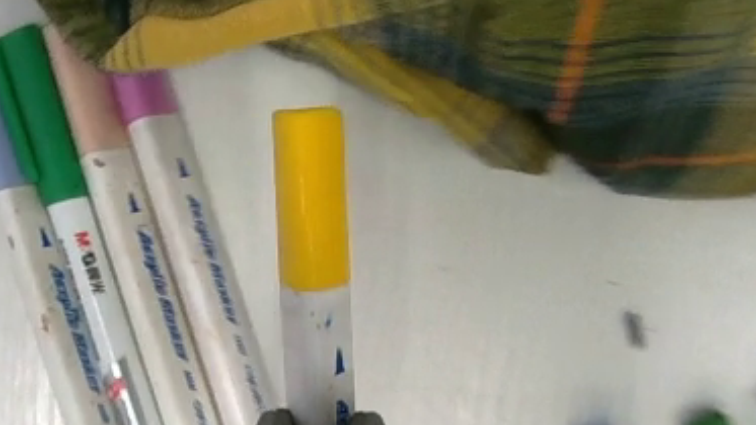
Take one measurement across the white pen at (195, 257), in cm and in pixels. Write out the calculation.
True span ≈ 1.3 cm
Opposite edges: (174, 265), (224, 248)
Apparent span = √((224 - 174)² + (265 - 248)²) = 53 px
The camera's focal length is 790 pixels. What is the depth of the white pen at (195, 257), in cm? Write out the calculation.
Distance = focal length · true span / apparent span = 790 · 1.3 / 53 = 19.4 cm
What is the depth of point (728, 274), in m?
0.208
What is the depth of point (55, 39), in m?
0.181
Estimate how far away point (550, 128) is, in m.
0.162
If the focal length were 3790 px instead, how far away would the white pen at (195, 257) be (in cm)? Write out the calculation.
Distance = focal length · true span / apparent span = 3790 · 1.3 / 53 = 93.0 cm
